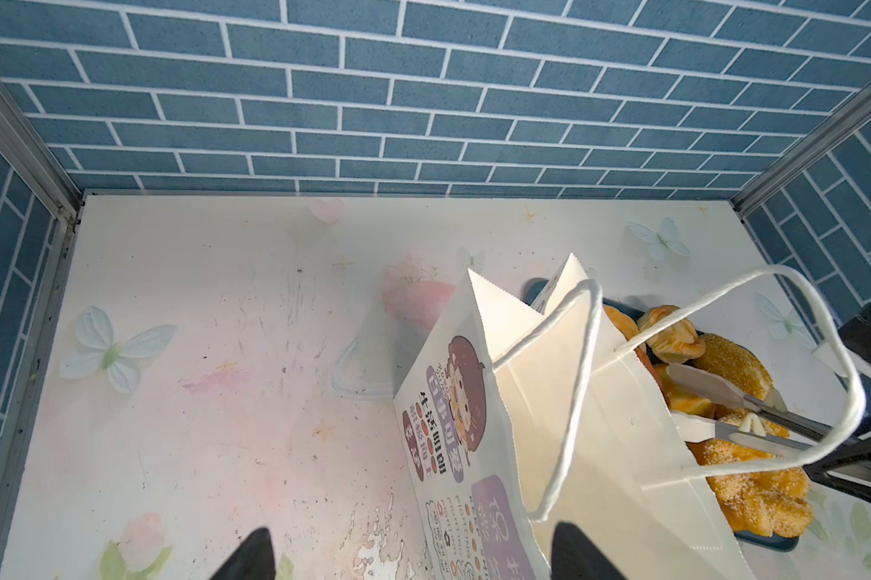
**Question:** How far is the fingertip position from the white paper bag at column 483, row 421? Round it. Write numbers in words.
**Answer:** fifteen centimetres

